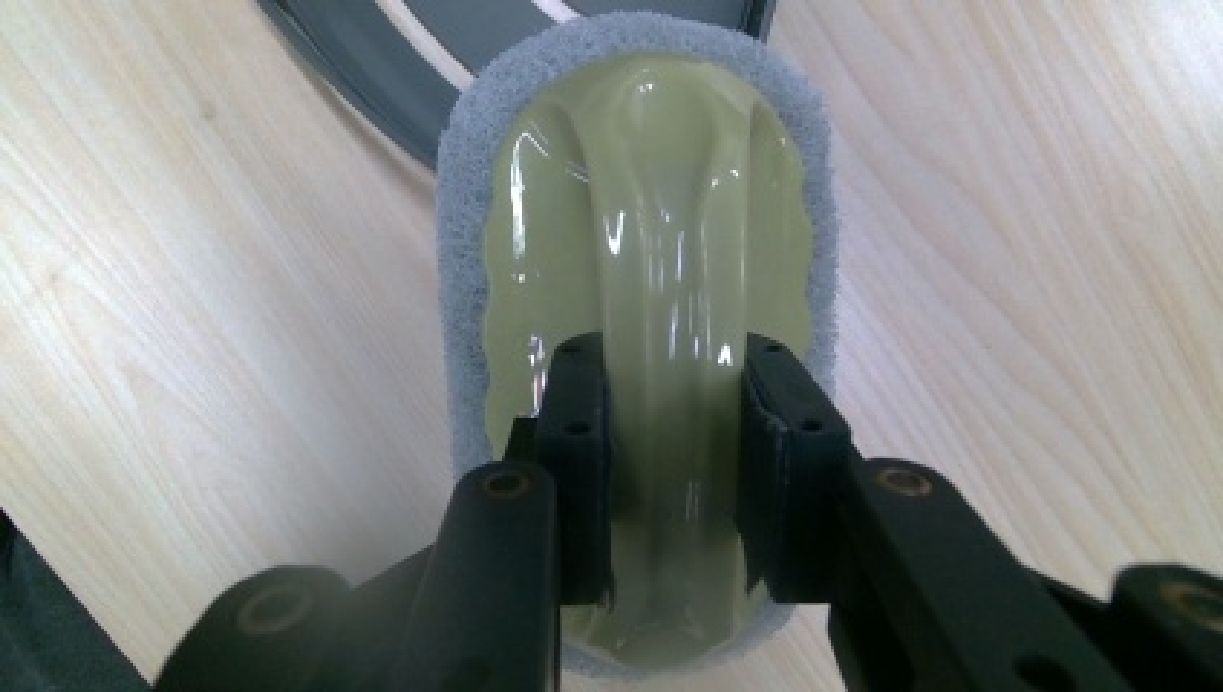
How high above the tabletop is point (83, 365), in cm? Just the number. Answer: 0.0
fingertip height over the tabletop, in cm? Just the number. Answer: 12.5
